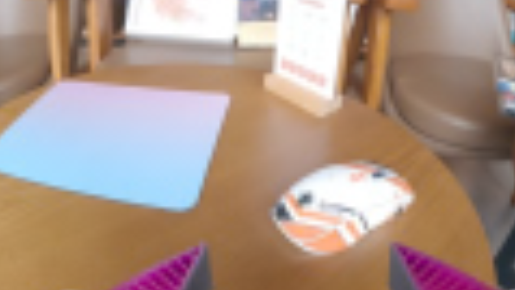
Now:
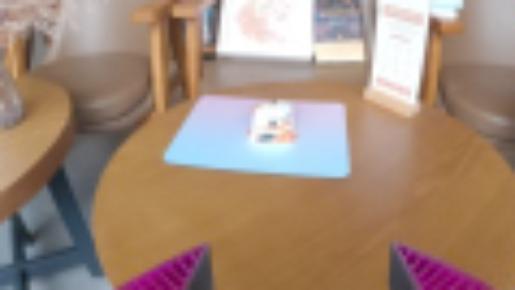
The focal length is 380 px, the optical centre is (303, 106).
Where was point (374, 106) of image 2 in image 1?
[276, 98]
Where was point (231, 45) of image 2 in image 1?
[143, 25]
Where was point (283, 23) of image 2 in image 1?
[203, 0]
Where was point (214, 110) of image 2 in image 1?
[67, 97]
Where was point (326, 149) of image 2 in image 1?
[178, 160]
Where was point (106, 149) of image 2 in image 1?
hidden
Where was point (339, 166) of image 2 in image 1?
[186, 189]
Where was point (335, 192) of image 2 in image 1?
[163, 233]
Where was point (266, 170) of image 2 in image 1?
[80, 188]
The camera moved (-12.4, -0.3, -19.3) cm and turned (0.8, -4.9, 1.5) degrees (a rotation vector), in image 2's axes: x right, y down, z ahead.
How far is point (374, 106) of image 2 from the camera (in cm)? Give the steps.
Match in image 1: (276, 98)
Lens distortion: small
Without the rotation = (276, 98) rotated by (-0.8, 4.9, -1.5) degrees = (308, 104)
Parallax in x = 308 - 374 = -66 px
Pixels from centre = 308 - 303 = 5 px
Depth = (focal length * move right - pixels from centre * move ahead) / parallax = (380 * (-12.4) - 5 * (-19.3)) / (-66) = (-4712 - (-96.5)) / (-66) = -4615.5 / (-66) = 69.9 cm
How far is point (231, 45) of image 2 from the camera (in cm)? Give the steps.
Match in image 1: (143, 25)
Lens distortion: too large to triangulate
Depth by eye: about 113.4 cm
